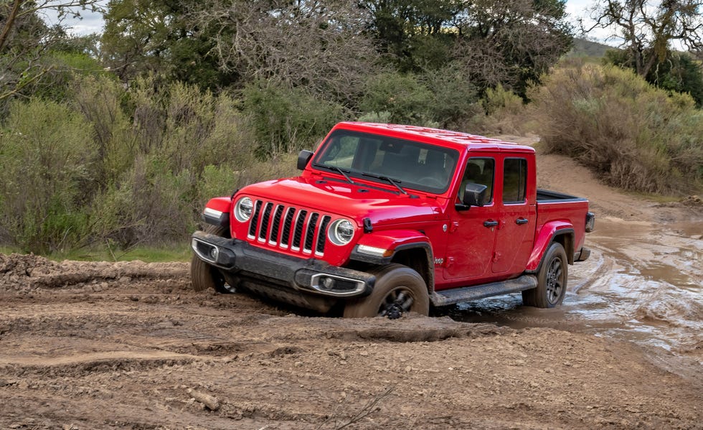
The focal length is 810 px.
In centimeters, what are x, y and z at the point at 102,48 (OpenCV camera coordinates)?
(-748, -501, 2438)

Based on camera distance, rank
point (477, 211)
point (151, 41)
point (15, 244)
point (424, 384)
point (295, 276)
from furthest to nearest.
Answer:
1. point (151, 41)
2. point (15, 244)
3. point (477, 211)
4. point (295, 276)
5. point (424, 384)

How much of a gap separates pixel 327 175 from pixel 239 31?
15.2 metres

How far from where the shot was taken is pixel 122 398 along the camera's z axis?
4414mm

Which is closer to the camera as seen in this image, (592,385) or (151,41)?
(592,385)

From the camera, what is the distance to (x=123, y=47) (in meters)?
24.0

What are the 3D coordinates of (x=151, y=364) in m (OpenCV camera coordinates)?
(-1.25, 0.93, 5.05)

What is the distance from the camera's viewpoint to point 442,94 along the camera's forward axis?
28250mm

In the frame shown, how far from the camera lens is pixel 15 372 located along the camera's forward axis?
473 centimetres

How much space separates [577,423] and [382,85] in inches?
729

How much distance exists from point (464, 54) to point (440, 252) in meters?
27.0

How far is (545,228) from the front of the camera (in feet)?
30.9

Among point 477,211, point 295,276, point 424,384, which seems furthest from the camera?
point 477,211

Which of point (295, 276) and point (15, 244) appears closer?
point (295, 276)

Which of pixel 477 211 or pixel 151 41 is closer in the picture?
pixel 477 211

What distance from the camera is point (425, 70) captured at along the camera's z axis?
30.4m

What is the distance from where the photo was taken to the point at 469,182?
312 inches

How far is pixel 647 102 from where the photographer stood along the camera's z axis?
2330 cm

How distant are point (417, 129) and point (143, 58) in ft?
56.9

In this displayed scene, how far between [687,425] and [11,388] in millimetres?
4213

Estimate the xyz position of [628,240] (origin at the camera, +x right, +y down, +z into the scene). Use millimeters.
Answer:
(5447, 495, 15961)

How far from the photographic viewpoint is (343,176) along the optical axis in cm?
808

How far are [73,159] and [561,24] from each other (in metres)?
27.9
